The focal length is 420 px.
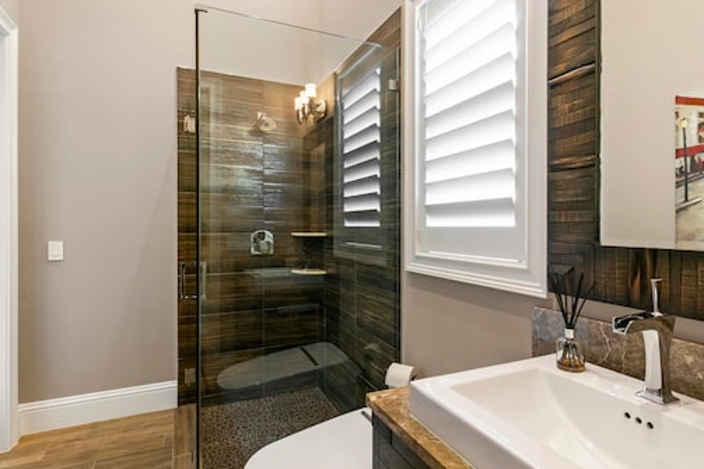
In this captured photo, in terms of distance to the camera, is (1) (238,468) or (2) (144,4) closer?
(1) (238,468)

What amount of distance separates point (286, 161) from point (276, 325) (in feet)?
3.00

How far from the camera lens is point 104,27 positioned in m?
2.74

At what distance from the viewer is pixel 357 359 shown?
92.2 inches

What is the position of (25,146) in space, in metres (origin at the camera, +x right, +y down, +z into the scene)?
(-1.95, -0.53, 2.61)

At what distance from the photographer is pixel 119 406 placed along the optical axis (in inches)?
112

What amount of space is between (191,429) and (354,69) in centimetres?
239

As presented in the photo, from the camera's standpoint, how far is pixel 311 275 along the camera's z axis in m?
2.39

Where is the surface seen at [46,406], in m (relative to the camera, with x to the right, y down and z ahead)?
(-1.86, 1.05, 2.69)

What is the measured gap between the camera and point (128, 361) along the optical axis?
287cm

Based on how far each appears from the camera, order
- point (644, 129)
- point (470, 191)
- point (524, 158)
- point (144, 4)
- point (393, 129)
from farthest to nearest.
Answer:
1. point (144, 4)
2. point (393, 129)
3. point (470, 191)
4. point (524, 158)
5. point (644, 129)

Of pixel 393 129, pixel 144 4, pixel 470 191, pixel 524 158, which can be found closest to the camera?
pixel 524 158

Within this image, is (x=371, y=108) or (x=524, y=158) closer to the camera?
(x=524, y=158)

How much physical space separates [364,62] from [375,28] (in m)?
0.23

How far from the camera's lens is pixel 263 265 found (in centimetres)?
234

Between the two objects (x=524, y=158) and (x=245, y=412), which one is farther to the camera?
(x=245, y=412)

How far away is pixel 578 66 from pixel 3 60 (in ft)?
9.44

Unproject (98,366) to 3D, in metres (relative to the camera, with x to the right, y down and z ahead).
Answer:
(-1.62, 0.84, 2.81)

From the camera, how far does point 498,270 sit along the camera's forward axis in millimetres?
1371

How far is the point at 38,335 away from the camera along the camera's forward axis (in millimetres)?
2692

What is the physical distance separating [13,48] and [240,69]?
133cm

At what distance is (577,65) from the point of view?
1093 mm

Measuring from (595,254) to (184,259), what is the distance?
2.58m
